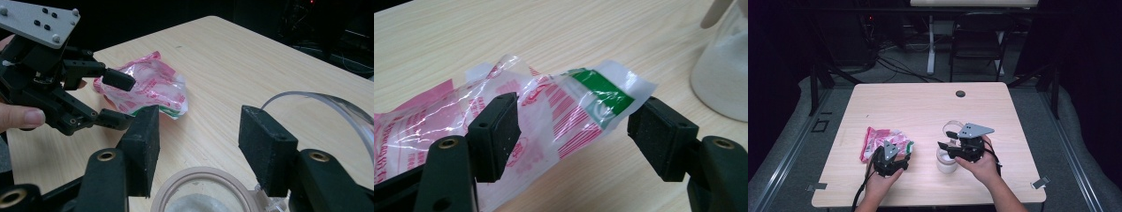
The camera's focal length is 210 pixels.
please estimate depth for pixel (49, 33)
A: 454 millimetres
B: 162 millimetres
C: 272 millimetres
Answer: B
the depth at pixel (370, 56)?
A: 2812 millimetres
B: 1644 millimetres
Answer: B
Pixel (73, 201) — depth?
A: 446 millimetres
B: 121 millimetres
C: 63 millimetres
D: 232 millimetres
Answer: C
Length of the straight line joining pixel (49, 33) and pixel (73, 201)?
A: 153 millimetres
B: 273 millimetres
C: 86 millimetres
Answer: A
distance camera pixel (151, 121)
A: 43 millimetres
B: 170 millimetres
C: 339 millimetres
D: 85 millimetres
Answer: D
